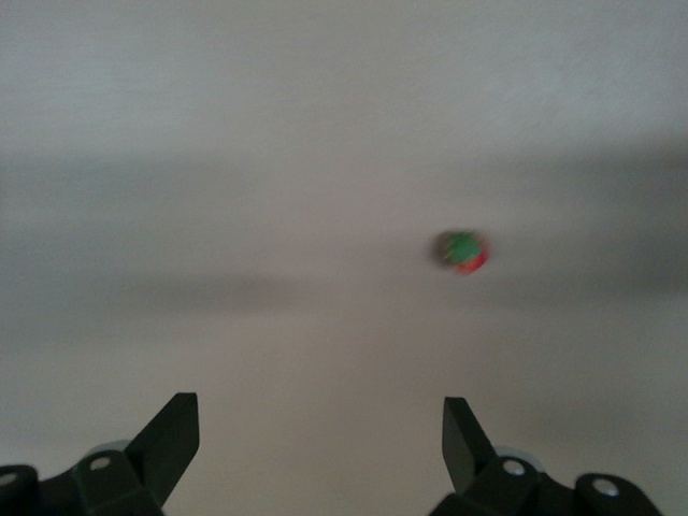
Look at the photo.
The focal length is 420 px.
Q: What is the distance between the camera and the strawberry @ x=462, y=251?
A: 32 centimetres
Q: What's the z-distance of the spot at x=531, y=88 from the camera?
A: 29 centimetres
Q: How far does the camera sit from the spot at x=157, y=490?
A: 12 centimetres
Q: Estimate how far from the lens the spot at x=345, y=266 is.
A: 33 centimetres
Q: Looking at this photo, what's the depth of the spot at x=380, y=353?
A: 35 centimetres
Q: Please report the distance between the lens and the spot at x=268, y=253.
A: 33 centimetres
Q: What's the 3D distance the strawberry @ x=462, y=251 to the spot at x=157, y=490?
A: 25 centimetres
